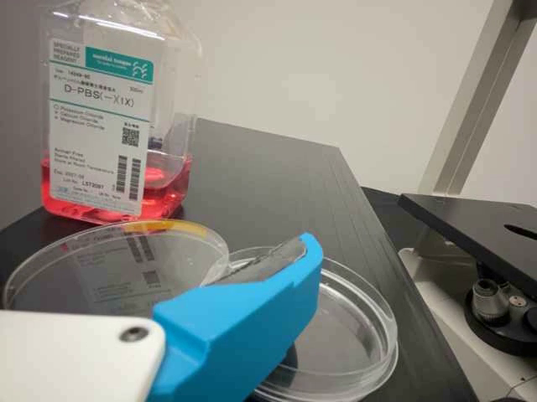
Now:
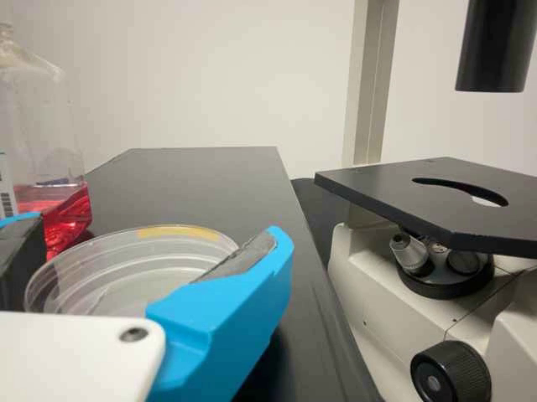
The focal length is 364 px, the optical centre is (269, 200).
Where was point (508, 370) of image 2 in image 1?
out of view
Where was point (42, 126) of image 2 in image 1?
[179, 98]
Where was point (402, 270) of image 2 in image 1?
[472, 313]
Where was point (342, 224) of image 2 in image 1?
[411, 250]
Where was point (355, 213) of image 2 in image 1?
[427, 242]
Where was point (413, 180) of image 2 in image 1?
[505, 226]
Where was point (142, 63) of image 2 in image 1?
[216, 32]
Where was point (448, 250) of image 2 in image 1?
[528, 306]
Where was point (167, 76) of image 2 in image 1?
[237, 51]
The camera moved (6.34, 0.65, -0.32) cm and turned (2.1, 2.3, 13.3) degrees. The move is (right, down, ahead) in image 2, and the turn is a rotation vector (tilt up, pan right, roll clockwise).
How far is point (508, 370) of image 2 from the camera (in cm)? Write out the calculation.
Same point in image 1: out of view, so can't triangulate
Estimated depth ≈ 23.2 cm
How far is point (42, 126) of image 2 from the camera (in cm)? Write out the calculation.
Same point in image 1: (179, 98)
Lens distortion: small
Corrected for the turn = (179, 98) rotated by (-2.1, -2.3, -13.3) degrees = (145, 136)
Disparity in x = 145 − 42 = 103 px
Pixels from centre = 145 − 269 = -124 px
Depth = (focal length × move right − pixels from centre × move ahead) ÷ disparity = (364 × 6.34 − (-124) × (-0.32)) ÷ 103 = (2307.76 − 39.68) ÷ 103 = 2268.08 ÷ 103 = 22.0 cm
